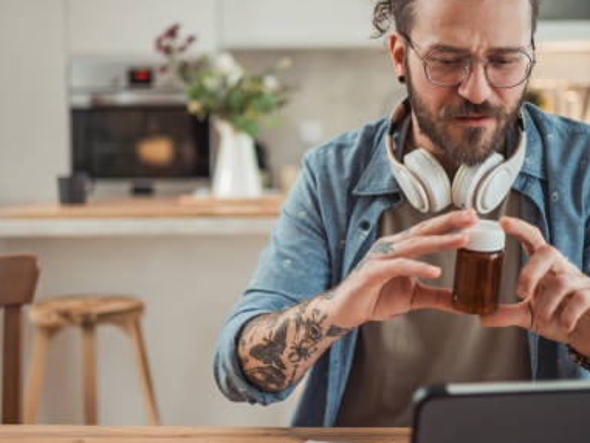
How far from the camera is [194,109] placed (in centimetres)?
272

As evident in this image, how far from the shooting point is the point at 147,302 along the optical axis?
2600 mm

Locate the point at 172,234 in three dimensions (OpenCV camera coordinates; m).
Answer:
(-0.40, 0.04, 2.48)

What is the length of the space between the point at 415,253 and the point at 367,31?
10.9 ft

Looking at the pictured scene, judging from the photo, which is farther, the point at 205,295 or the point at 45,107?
the point at 45,107

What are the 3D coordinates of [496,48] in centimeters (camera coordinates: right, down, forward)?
(31, -27, 119)

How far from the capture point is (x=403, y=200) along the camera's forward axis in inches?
55.4

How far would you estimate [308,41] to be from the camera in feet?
13.4

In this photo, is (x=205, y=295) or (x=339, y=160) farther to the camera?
(x=205, y=295)

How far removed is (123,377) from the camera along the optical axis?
103 inches

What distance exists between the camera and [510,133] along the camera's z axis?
1370 millimetres

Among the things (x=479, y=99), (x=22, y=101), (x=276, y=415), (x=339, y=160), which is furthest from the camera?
(x=22, y=101)

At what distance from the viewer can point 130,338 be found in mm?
2465

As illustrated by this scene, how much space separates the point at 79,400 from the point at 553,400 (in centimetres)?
224

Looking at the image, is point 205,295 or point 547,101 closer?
point 205,295

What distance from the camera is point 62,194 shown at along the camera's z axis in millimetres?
2715

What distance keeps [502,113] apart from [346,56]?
3410 mm

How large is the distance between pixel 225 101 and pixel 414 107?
4.88ft

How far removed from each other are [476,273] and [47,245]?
197cm

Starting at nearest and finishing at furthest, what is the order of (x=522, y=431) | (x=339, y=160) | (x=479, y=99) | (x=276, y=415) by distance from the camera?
(x=522, y=431)
(x=479, y=99)
(x=339, y=160)
(x=276, y=415)

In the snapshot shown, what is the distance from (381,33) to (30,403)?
1626 millimetres

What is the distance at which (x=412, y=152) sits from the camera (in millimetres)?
1317

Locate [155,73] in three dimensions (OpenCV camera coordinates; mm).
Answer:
(-740, -785, 4052)
